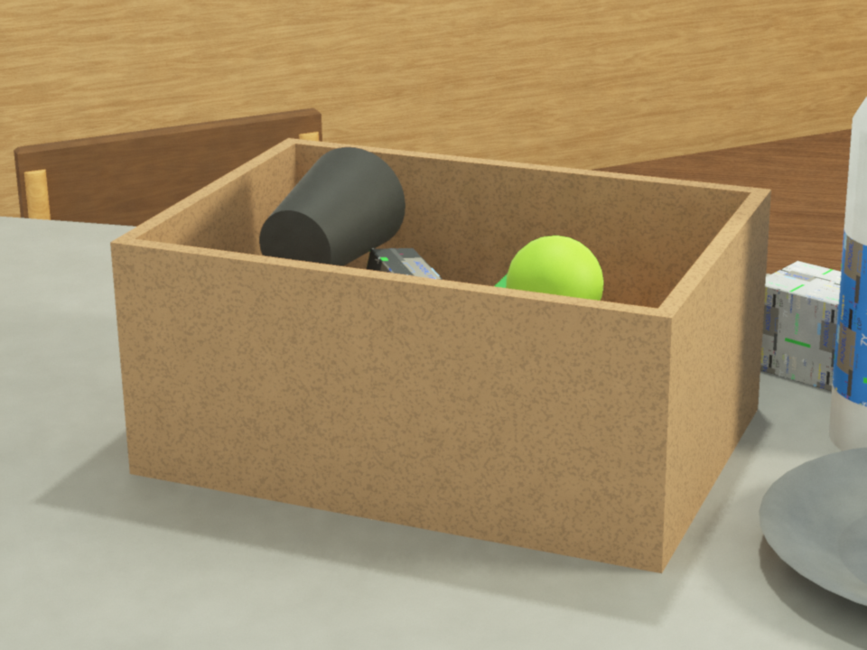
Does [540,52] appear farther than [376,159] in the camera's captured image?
Yes

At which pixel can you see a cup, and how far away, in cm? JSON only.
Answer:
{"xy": [336, 210], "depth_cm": 123.3}

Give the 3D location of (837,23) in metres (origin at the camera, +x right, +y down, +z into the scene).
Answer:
(1.178, -0.881, 5.267)

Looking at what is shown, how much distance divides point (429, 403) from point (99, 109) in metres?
3.421

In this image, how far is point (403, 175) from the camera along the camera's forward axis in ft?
4.490

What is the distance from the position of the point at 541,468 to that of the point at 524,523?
0.138 ft

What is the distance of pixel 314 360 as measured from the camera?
1158mm

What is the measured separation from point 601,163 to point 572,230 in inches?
149.25

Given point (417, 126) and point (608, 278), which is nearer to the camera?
point (608, 278)

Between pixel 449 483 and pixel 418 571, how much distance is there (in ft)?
0.206

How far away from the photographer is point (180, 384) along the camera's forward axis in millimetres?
1206

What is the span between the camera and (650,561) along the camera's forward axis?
111.4 centimetres

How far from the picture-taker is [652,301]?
132.6cm

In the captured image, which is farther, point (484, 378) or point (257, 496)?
point (257, 496)

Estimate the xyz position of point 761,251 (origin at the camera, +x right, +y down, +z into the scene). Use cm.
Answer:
(23.1, -5.2, 127.1)

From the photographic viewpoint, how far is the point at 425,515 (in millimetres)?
1167

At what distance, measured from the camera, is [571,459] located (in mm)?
1111

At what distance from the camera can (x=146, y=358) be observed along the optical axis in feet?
3.968
